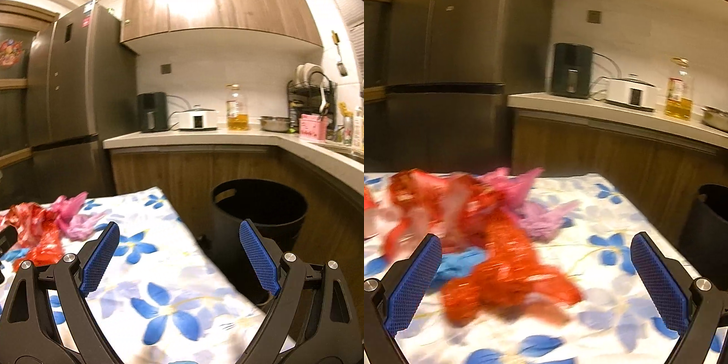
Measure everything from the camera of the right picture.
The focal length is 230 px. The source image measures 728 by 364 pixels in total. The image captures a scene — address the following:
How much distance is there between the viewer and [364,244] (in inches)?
9.80

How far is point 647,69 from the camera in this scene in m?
1.201

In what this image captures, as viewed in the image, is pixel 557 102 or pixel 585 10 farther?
pixel 585 10

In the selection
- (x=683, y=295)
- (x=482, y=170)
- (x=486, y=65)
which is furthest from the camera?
(x=482, y=170)

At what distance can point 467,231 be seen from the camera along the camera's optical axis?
27.2 centimetres

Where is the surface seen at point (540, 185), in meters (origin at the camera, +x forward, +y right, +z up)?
(0.545, -0.014, -0.007)

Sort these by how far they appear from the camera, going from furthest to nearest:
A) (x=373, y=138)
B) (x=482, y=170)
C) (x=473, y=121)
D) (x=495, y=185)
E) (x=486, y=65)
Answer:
(x=373, y=138) → (x=482, y=170) → (x=473, y=121) → (x=486, y=65) → (x=495, y=185)

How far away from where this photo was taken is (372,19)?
0.759 m

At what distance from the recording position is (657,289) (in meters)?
0.082

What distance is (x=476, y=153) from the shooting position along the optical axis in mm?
941

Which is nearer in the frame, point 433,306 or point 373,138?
point 433,306

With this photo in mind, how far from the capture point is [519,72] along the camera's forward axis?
38.59 inches

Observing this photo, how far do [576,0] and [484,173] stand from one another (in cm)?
122.5

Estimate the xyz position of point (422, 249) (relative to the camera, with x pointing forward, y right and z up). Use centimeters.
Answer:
(9.1, -5.5, -3.1)

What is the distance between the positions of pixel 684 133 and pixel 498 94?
758mm

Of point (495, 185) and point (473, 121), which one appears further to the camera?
point (473, 121)

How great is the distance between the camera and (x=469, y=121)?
35.05 inches

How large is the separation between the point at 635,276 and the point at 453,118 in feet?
2.956

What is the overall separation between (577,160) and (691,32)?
1170 millimetres

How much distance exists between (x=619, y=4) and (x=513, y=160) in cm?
119.0

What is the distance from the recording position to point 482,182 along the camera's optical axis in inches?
11.44

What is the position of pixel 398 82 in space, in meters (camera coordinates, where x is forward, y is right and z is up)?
(0.919, -0.750, 0.501)

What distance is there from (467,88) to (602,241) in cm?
78.3
